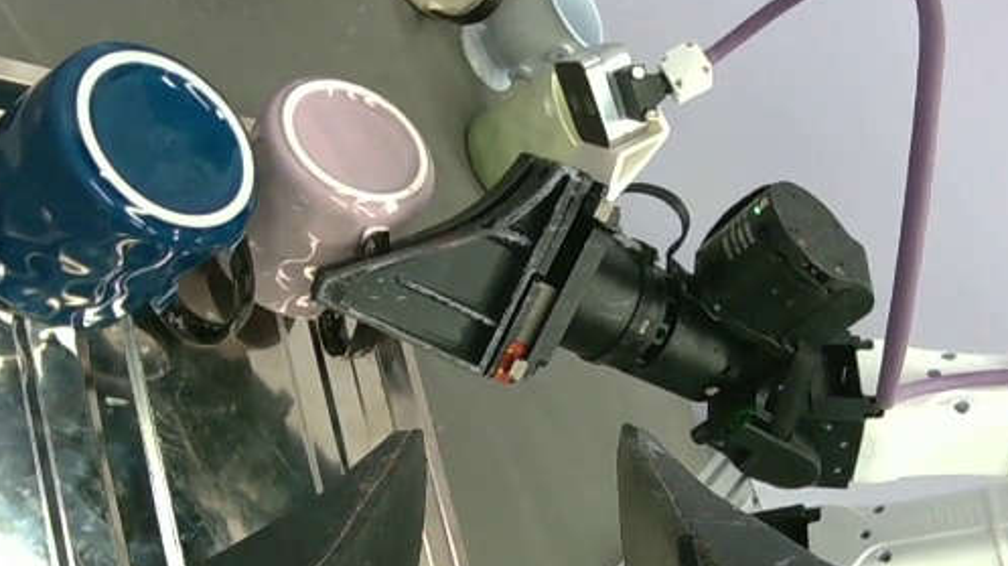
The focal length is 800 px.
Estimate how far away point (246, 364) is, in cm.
39.1
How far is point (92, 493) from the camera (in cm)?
31.2
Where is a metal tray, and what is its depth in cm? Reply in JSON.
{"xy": [108, 457], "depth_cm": 32.1}
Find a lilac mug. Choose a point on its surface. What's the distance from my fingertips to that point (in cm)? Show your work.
Where the fingertips would meet: at (518, 448), depth ≈ 14.9 cm
Lilac mug: at (343, 161), depth ≈ 35.5 cm
Forward = object depth − fingertip depth = 35.5 − 14.9 = 20.6 cm
Right of the fingertips ≈ -7.7 cm
Down from the fingertips ≈ -10.2 cm
Distance = √(forward² + right² + down²) = √(20.6² + (-7.7)² + (-10.2)²) = 24.2 cm
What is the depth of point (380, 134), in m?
0.377
